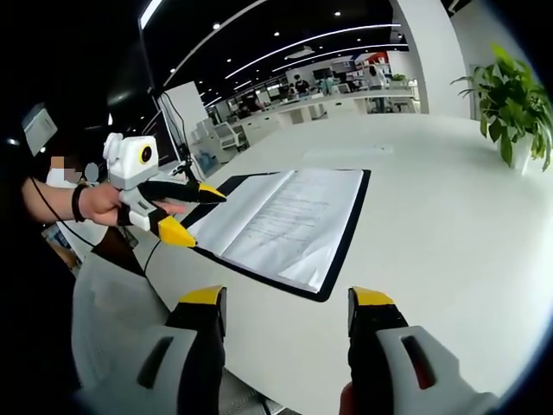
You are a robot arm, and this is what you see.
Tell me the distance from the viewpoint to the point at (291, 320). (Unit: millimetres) Roughly 185 millimetres from the viewpoint.
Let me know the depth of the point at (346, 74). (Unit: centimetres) About 357.5 centimetres.
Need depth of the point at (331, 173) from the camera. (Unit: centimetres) It's about 41.4 centimetres away.
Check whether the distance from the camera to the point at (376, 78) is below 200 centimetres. no
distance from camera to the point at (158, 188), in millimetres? 228 millimetres, roughly.
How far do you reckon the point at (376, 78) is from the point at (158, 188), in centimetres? Approximately 481.0 centimetres.
